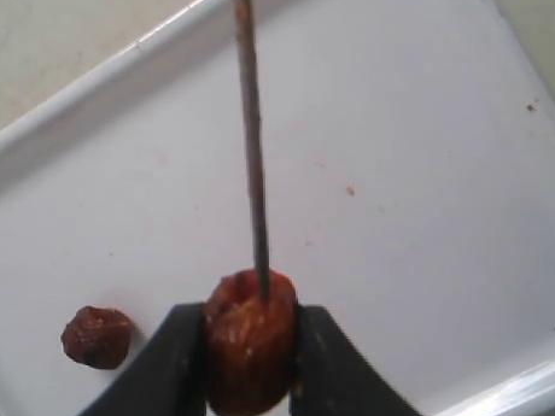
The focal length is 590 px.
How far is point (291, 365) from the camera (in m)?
0.111
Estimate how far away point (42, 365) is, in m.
0.253
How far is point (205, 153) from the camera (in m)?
0.232
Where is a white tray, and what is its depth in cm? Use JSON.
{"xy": [473, 265], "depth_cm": 22.1}
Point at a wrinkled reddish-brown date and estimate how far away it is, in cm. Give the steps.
Location: (251, 332)
Edge pixels: (208, 344), (293, 344)
Size in pixels = 293 - 208 = 85 px
Real size ≈ 1.6 cm
Distance = focal length × real size / size in pixels = 590 × 1.6 / 85 = 11.1 cm
